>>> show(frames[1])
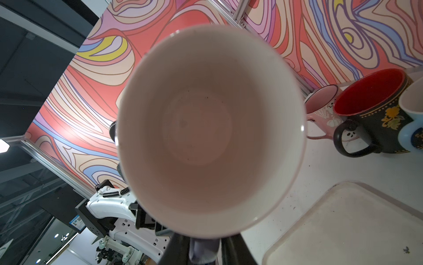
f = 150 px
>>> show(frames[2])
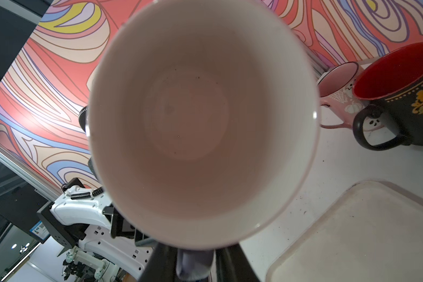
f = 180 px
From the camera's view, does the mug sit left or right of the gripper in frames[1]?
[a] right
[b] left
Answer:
[a] right
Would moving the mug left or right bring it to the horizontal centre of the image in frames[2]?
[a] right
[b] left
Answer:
[b] left
